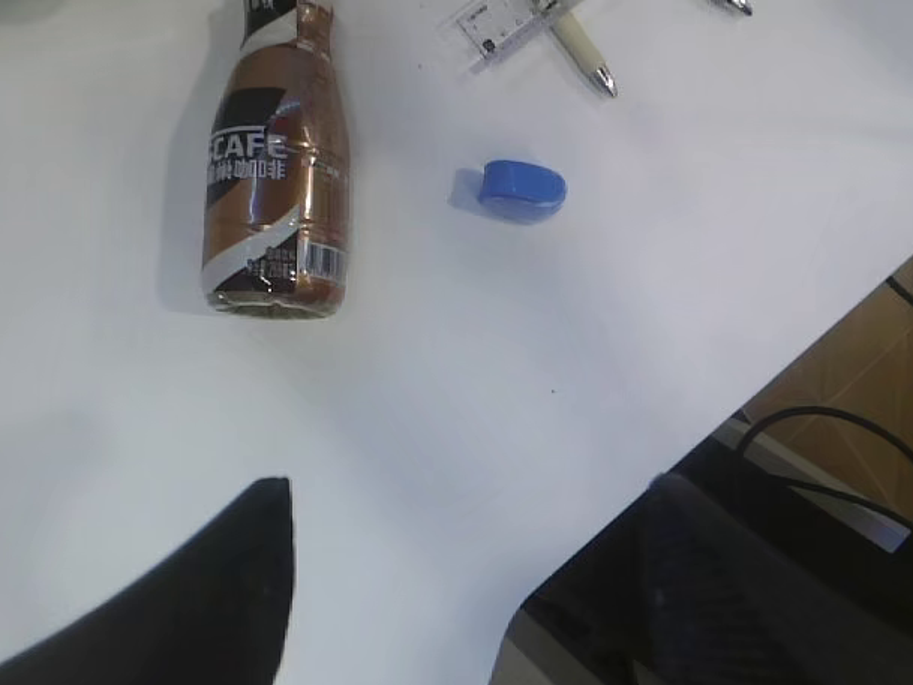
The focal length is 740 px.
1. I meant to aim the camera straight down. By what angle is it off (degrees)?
12
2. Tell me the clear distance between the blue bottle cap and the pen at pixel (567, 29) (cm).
6.8
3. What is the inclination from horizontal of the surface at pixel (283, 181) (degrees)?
4
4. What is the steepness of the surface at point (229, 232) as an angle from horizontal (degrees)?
36
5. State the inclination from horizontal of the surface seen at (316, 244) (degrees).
37
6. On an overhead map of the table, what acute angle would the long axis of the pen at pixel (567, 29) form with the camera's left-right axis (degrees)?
52
